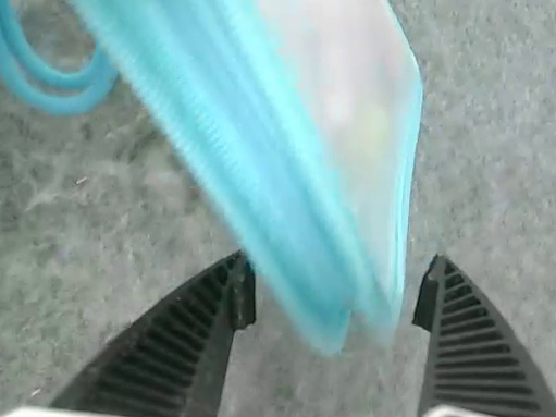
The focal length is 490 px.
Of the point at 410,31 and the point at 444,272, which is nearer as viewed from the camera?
the point at 444,272

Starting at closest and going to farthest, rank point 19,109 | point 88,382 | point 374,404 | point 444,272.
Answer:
point 88,382 → point 444,272 → point 19,109 → point 374,404

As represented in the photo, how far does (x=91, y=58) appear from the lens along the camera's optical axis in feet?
0.696

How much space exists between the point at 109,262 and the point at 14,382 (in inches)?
2.17

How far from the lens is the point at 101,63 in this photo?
0.700 ft

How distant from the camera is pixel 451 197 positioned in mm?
292

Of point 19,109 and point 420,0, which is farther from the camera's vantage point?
point 420,0

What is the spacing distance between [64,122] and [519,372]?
7.40 inches

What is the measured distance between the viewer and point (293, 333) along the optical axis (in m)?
0.244

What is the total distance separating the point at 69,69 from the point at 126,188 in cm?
5.6

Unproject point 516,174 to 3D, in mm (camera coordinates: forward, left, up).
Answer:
(316, -153, 22)

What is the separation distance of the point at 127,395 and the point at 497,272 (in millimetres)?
269

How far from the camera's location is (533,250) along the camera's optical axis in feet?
1.040

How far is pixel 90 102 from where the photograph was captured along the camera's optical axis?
0.211m

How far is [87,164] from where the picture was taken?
0.209 m

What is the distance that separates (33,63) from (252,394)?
17.3 cm

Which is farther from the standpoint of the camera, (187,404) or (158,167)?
(158,167)

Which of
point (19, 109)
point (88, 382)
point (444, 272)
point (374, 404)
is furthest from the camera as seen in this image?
point (374, 404)

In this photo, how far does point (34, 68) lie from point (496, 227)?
266 mm

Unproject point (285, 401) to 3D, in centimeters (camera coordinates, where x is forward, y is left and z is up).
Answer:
(23.9, -0.4, -9.1)

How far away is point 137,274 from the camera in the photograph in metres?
0.215

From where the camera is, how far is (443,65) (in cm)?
29.8

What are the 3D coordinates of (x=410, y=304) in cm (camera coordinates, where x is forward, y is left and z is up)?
(27.4, -7.3, -5.2)
